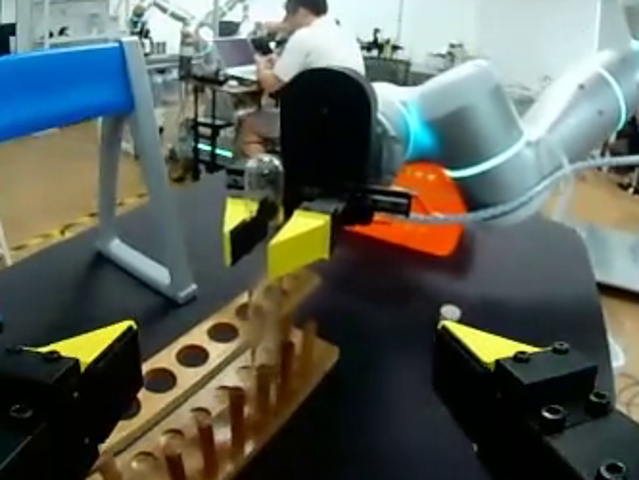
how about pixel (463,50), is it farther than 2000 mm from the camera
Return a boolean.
True

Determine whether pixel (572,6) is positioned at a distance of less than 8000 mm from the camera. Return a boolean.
True

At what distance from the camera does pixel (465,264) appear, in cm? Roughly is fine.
55 cm.

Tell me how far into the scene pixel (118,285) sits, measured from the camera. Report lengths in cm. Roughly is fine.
43 cm.

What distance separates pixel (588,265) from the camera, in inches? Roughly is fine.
22 in.

